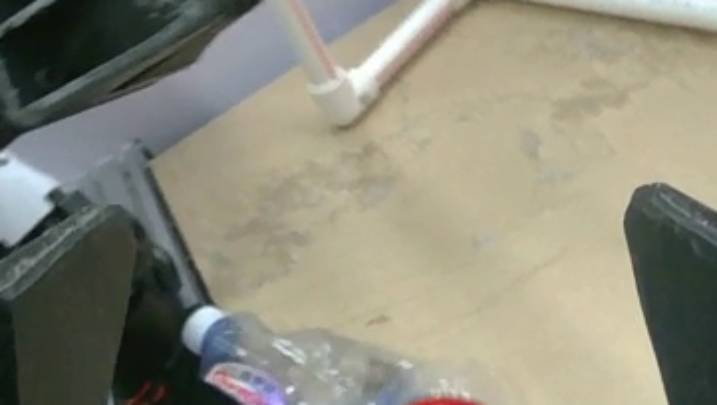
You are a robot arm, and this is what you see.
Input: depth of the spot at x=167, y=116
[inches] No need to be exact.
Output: 29in
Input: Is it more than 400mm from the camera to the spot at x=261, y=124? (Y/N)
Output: Y
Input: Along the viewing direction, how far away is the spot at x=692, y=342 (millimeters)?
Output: 119mm
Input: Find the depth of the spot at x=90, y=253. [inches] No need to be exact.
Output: 5in
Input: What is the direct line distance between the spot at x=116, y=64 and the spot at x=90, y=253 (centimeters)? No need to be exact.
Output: 7cm
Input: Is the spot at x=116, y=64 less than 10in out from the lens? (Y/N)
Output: Y
